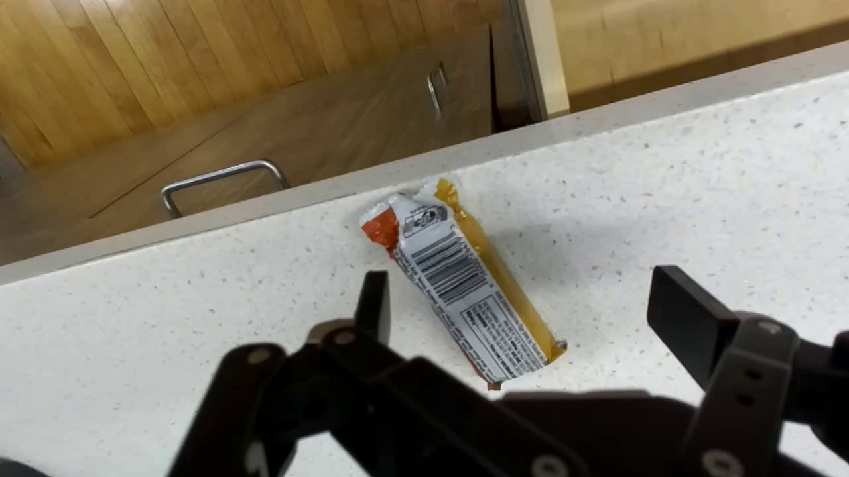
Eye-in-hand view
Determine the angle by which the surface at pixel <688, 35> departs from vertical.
89 deg

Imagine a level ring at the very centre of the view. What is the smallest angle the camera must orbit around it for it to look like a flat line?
59 deg

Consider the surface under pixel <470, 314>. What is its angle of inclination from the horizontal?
12 deg

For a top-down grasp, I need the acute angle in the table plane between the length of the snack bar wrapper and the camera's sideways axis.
57 deg

